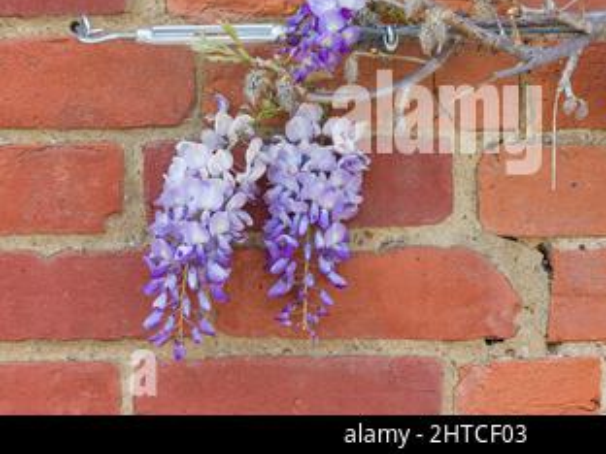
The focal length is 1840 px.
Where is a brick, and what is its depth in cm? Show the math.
Position in the image: (298, 385)
Opposite edges: (134, 404), (441, 381)
Size in pixels = √((441 − 134)² + (404 − 381)²) = 308 px
True size ≈ 22.2 cm
Depth = focal length × true size ÷ size in pixels = 1840 × 22.2 ÷ 308 = 132.6 cm
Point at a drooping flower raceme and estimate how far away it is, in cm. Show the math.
Position in the image: (199, 229)
Opposite edges: (173, 354), (226, 101)
Size in pixels = √((226 − 173)² + (354 − 101)²) = 258 px
True size ≈ 17.6 cm
Depth = focal length × true size ÷ size in pixels = 1840 × 17.6 ÷ 258 = 125.5 cm
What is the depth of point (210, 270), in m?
1.250
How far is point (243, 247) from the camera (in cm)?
132.1
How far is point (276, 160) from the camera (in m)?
1.266
